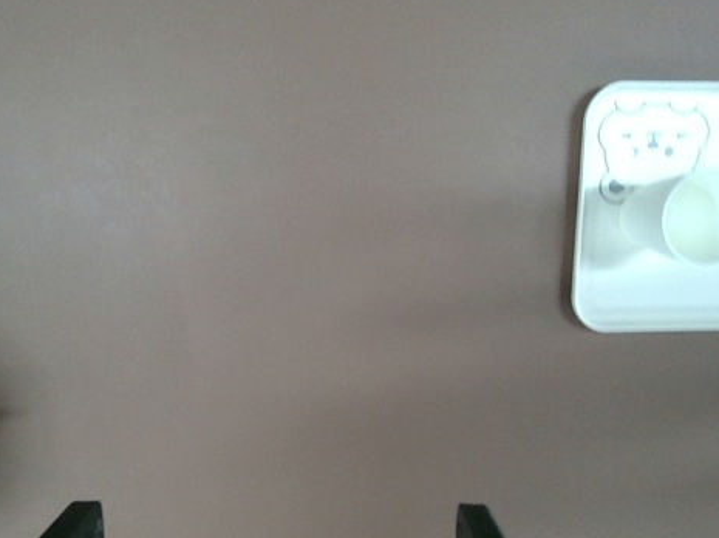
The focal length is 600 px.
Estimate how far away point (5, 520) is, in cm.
57.3
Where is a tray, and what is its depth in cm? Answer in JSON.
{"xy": [684, 296], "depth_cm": 56.0}
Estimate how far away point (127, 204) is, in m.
0.528
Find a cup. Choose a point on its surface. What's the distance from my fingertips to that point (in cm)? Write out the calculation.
Where the fingertips would meet: at (279, 536), depth ~ 16.4 cm
Cup: at (707, 218), depth ~ 48.3 cm
Forward = object depth - fingertip depth = 48.3 - 16.4 = 31.9 cm
Right of the fingertips ~ 32.7 cm
Down from the fingertips ~ -13.6 cm
Distance = sqrt(forward**2 + right**2 + down**2) = sqrt(31.9**2 + 32.7**2 + (-13.6)**2) = 47.7 cm
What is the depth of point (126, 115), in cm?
51.5
